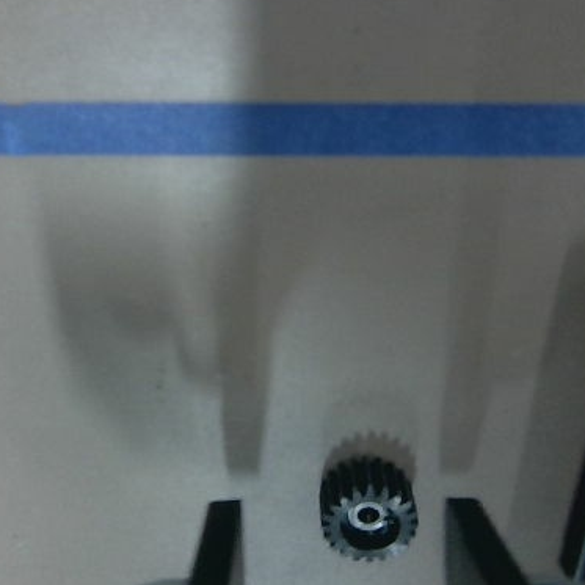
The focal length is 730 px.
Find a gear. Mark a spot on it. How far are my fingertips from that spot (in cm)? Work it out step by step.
Where the fingertips would meet: at (342, 541), depth: about 16.0 cm
Gear: at (367, 501), depth: about 16.2 cm
Ahead = object depth - fingertip depth = 16.2 - 16.0 = 0.2 cm
Right of the fingertips: about 0.6 cm
Down from the fingertips: about -0.8 cm
Straight-line distance = sqrt(ahead^2 + right^2 + down^2) = sqrt(0.2^2 + 0.6^2 + (-0.8)^2) = 1.0 cm
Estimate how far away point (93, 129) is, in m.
0.136
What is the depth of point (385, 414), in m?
0.162
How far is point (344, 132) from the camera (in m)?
0.136
